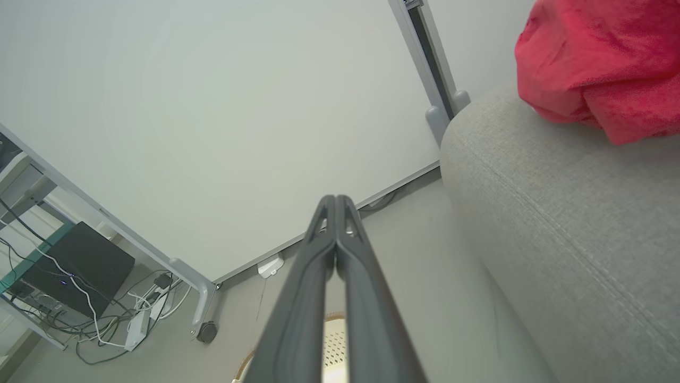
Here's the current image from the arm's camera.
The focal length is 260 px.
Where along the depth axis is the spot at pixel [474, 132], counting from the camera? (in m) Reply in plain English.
0.355 metres or so.

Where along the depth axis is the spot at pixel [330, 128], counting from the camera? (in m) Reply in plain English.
0.702 metres or so.

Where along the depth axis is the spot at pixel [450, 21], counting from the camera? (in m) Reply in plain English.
0.588 metres or so.

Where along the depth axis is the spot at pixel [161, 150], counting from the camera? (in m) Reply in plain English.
0.691 metres or so.

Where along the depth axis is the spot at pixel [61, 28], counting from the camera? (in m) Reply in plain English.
0.525 metres or so.

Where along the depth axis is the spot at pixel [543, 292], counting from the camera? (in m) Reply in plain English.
0.224 metres or so.

